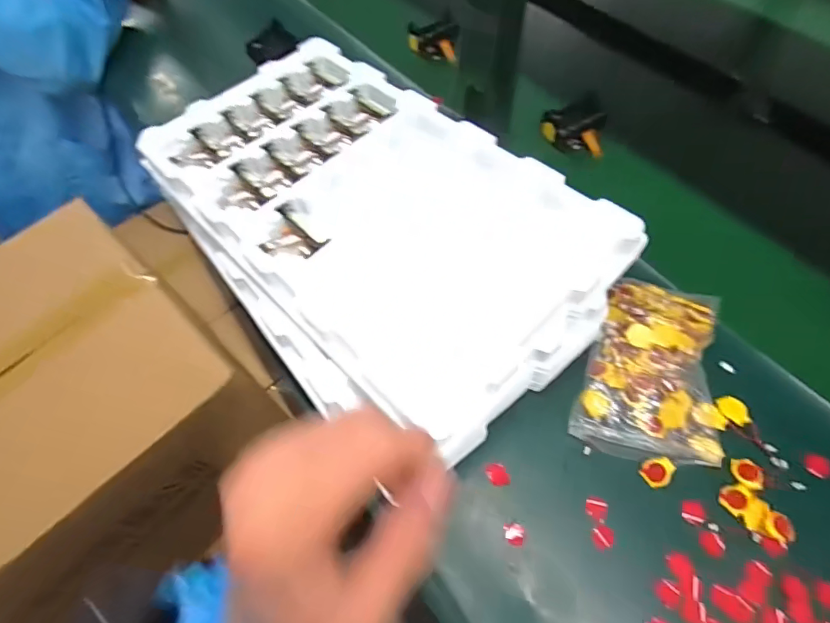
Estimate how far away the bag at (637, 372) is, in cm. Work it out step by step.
Edge pixels: (639, 280), (639, 460)
Real size ≈ 16.0 cm
Size in pixels = 460 - 280 = 180 px
Focal length ≈ 460 px
Depth = focal length * real size / size in pixels = 460 * 16.0 / 180 = 40.9 cm
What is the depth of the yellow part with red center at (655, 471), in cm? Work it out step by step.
Edge pixels: (638, 471), (676, 471)
Real size ≈ 3.1 cm
Size in pixels = 676 - 638 = 38 px
Depth = focal length * real size / size in pixels = 460 * 3.1 / 38 = 37.5 cm
